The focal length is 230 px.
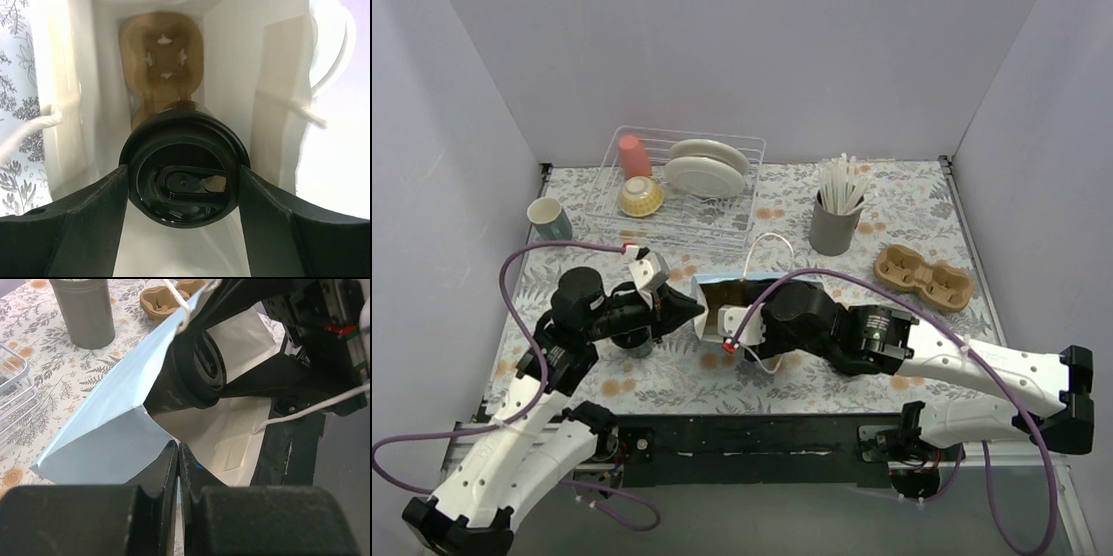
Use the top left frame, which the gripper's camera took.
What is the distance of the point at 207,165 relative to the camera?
0.458 ft

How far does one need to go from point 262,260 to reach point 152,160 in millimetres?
79

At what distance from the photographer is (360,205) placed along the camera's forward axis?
59.0 cm

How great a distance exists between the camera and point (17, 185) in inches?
11.00

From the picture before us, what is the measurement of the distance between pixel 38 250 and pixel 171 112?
0.10 meters

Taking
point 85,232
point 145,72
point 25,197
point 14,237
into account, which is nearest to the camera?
point 14,237

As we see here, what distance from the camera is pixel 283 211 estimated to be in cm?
7.4

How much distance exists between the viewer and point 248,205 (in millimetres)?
112

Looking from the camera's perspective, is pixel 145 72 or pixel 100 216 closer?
pixel 100 216

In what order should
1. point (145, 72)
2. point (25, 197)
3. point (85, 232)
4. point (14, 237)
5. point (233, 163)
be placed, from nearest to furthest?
point (14, 237), point (85, 232), point (233, 163), point (145, 72), point (25, 197)

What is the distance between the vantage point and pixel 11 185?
0.28m

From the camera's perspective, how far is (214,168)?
14.0 cm

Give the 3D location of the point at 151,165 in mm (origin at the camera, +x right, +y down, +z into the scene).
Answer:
(-21, 15, 140)

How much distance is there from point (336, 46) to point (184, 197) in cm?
46.2

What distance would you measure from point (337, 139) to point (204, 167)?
2.000 ft

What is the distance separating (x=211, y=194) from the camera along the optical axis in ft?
0.48

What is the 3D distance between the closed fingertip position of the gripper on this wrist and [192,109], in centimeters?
4.0

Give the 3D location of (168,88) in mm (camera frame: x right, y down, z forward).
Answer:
(-18, -55, 239)

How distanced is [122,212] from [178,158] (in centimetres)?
4.4

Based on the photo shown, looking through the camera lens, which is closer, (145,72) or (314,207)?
(314,207)

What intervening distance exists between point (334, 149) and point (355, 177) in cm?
8.6

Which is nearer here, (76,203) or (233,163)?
(76,203)

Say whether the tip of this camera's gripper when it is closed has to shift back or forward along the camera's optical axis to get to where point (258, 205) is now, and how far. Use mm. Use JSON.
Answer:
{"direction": "back", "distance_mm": 53}

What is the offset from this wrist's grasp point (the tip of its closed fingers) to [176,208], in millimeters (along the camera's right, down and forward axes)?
(-4, 26, 2)

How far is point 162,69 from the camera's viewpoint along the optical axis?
0.24 metres

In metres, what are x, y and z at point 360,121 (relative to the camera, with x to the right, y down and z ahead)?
(0.436, -0.050, 0.558)

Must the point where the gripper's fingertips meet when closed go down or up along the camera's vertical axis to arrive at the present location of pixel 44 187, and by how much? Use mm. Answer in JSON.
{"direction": "down", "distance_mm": 43}
